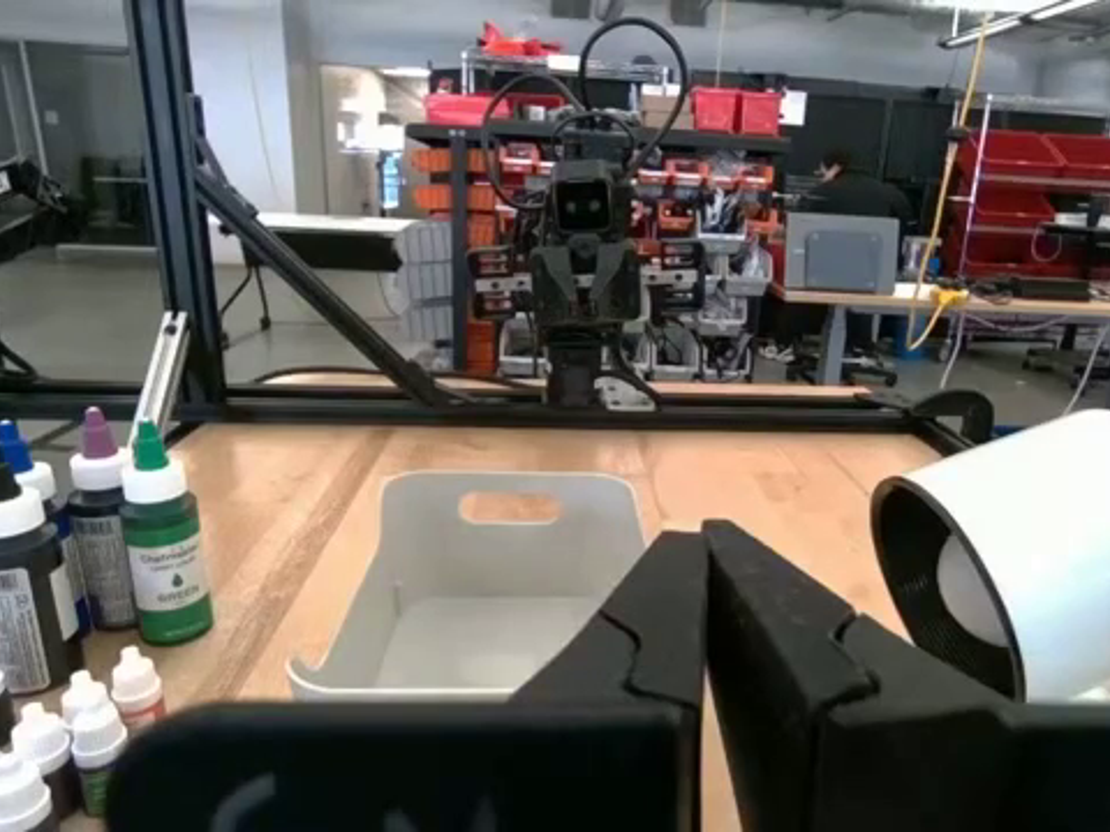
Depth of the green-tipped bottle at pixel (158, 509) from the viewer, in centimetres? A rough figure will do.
37 centimetres
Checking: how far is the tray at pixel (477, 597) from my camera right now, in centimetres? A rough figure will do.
45 centimetres
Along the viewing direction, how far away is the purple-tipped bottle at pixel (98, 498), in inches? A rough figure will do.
15 inches
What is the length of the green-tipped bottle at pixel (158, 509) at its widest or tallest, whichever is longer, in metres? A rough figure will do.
0.12 metres
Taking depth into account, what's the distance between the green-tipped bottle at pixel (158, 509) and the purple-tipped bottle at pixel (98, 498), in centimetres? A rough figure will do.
4 centimetres
